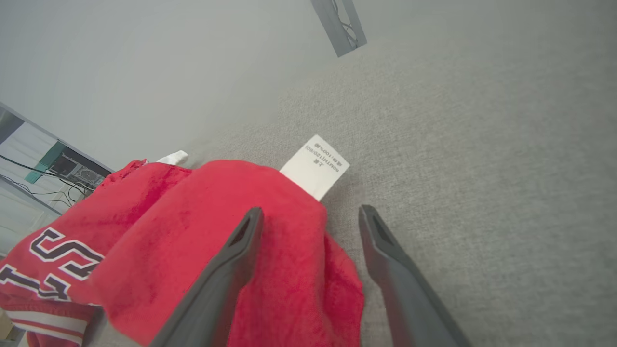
Please work out how wide the white label near [315, 166] is. Measure in m. -> 0.025
I'd like to know the distance between the white label near [315, 166] and the garment near [118, 257]. Measure in m. -> 0.122
